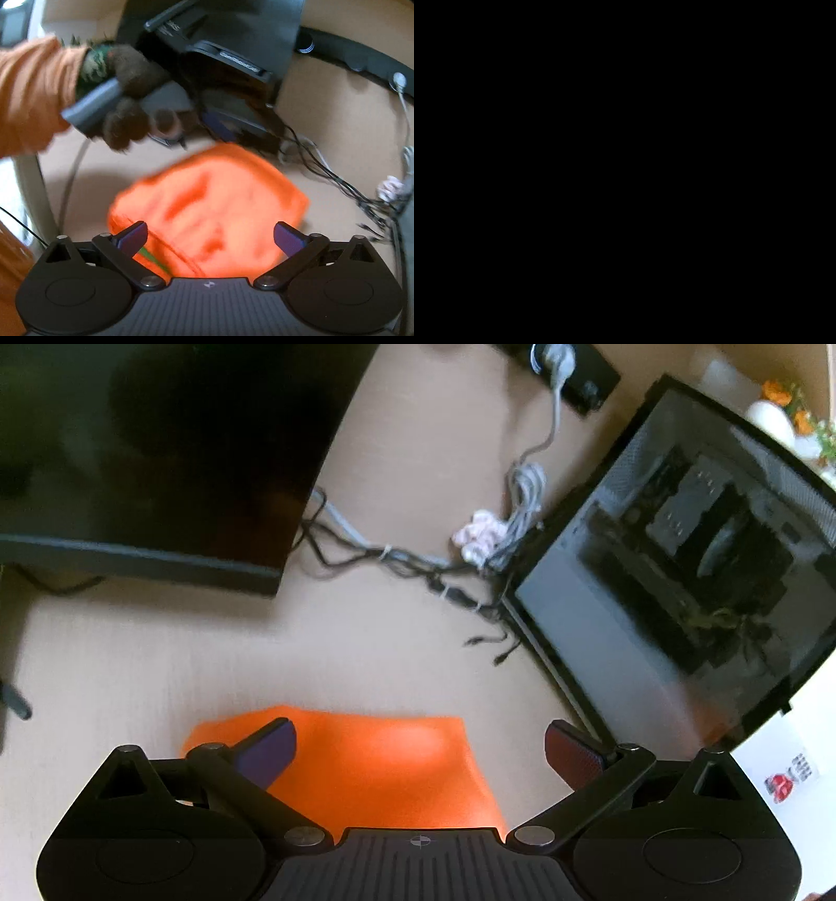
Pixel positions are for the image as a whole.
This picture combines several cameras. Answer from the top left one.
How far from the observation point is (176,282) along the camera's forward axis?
0.055 metres

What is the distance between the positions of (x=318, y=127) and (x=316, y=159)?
92 mm

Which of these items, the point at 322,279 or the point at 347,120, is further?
the point at 347,120

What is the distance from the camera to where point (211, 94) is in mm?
190

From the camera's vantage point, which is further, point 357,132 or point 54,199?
point 357,132

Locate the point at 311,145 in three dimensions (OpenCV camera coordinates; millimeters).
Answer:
(294, -66, 507)

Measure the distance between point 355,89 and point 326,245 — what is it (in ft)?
1.682

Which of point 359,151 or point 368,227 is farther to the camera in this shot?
point 359,151

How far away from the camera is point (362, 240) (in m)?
0.067

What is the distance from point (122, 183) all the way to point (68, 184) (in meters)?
0.093

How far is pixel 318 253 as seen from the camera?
0.221 feet

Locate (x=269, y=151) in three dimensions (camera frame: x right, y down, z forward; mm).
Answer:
(154, -40, 473)

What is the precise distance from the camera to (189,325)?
3.7cm

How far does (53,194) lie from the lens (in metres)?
0.235

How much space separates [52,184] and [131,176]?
0.140 meters

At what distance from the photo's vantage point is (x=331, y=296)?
4.0 cm

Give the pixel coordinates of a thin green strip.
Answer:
(153, 259)

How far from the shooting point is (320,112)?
0.465 metres
